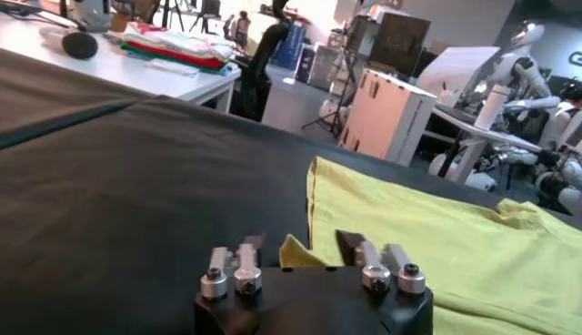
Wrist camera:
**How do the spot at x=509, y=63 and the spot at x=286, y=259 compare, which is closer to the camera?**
The spot at x=286, y=259.

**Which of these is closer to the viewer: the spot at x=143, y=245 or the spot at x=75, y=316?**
The spot at x=75, y=316.

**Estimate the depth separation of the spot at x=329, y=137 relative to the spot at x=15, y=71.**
295.9 centimeters.

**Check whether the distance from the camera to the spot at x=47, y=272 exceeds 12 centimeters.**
Yes.

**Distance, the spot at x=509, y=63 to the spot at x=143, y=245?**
317.4 centimeters.

